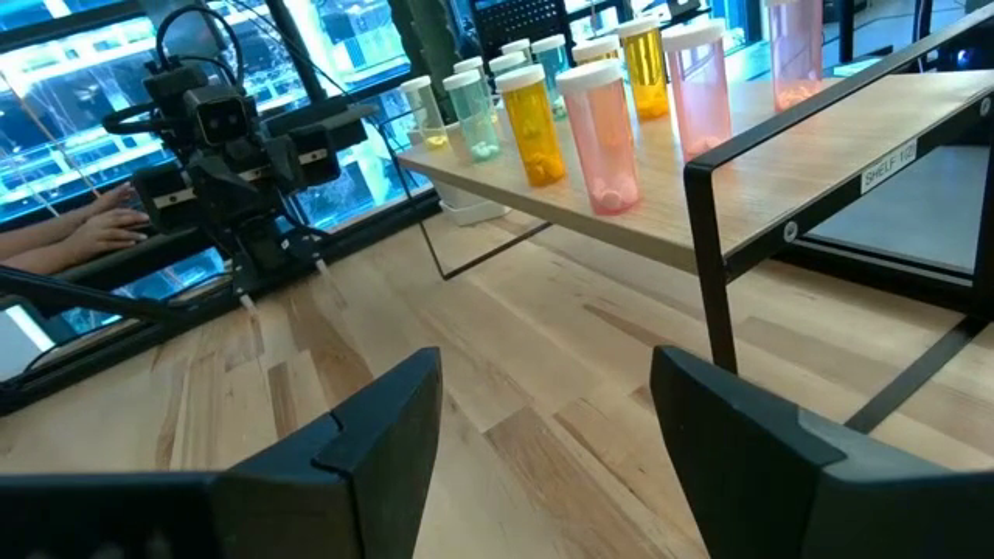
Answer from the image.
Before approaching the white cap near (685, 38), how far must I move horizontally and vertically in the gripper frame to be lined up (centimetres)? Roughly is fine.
6 centimeters right, then 8 centimeters up.
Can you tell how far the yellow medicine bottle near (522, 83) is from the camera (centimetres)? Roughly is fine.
26 centimeters.
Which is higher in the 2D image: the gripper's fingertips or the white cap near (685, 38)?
The white cap near (685, 38).
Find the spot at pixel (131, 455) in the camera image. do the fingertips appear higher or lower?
Higher.
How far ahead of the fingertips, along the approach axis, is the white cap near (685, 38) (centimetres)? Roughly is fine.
14 centimeters.
